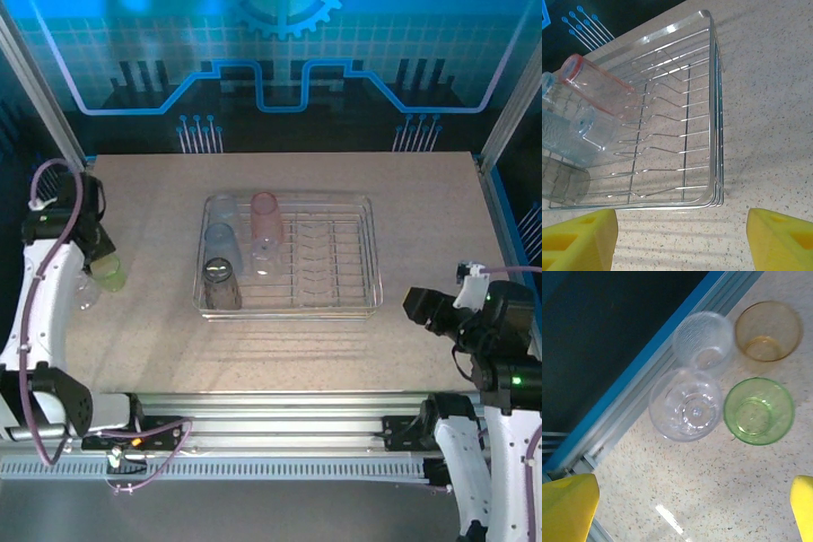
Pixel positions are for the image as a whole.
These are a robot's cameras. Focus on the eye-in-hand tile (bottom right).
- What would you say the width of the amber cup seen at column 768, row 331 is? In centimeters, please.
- 7 centimeters
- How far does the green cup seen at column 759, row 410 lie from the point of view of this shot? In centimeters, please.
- 31 centimeters
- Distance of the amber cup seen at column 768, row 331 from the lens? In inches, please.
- 13 inches
